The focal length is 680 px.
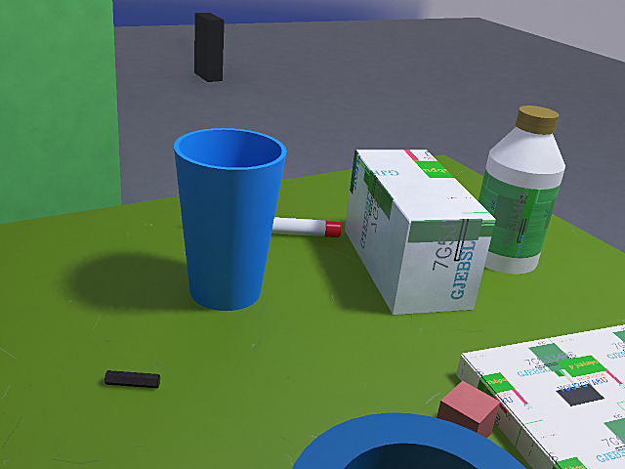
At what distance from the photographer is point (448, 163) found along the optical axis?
30.25 inches

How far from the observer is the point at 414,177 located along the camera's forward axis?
0.523 meters

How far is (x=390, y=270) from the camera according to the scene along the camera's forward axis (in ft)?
1.619

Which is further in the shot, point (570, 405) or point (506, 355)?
point (506, 355)

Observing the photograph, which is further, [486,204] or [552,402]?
[486,204]

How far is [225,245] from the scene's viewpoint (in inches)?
17.58

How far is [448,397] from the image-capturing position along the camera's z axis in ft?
1.254

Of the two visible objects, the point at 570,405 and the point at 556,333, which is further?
the point at 556,333

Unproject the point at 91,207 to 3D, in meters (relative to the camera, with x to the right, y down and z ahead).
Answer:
(-0.711, -0.086, 2.194)

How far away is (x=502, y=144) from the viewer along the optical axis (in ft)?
1.766

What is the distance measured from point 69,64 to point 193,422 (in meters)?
1.801

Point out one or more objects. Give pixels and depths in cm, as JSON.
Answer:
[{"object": "cup", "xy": [228, 211], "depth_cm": 43.2}, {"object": "cube", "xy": [470, 408], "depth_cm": 37.5}, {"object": "bottle", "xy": [521, 190], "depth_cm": 52.7}]

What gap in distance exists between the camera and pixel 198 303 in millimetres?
482

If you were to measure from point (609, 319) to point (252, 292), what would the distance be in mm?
269

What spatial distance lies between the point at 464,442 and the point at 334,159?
2588 millimetres

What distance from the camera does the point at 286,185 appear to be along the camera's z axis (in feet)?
2.217

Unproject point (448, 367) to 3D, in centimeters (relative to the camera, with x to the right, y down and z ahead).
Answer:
(8.9, 8.7, 44.4)

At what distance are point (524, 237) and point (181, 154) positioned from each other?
28.3 cm
